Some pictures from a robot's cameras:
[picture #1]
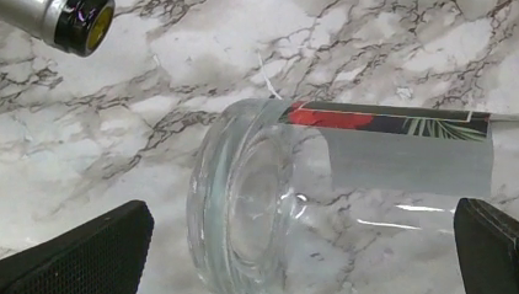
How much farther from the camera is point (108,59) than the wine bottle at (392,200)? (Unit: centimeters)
12.0
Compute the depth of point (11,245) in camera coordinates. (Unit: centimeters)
26.8
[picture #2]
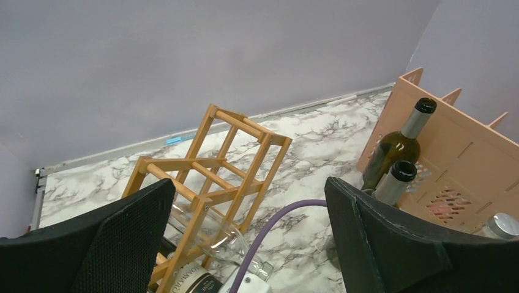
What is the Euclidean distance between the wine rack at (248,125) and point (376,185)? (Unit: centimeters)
29.0
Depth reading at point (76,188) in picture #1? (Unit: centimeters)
27.8
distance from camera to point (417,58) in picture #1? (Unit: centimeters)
32.9
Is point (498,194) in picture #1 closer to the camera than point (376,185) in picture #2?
yes
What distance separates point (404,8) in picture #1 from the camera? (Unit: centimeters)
33.5
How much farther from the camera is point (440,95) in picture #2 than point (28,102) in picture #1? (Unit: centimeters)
58.6
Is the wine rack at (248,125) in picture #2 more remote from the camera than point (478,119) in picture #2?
no
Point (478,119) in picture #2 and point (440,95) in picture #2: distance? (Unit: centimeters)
14.2
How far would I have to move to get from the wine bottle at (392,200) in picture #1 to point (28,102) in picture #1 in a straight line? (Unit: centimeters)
19.7
